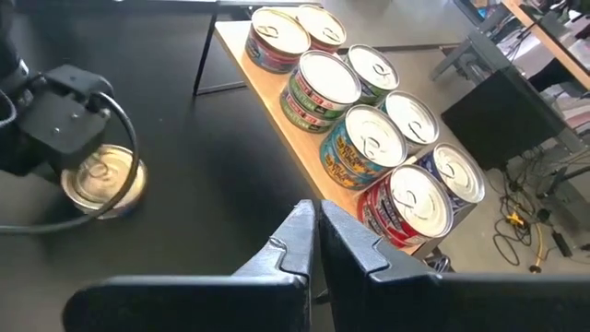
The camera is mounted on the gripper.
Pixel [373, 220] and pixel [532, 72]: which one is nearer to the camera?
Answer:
pixel [373, 220]
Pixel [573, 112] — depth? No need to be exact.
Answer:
roughly 247 centimeters
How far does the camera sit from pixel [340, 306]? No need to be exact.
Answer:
roughly 8 centimeters
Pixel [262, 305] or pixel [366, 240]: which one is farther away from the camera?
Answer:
pixel [366, 240]
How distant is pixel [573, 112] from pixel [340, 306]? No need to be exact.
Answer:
roughly 336 centimeters
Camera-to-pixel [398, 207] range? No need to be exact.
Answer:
roughly 30 centimeters
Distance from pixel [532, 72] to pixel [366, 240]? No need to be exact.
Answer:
roughly 333 centimeters
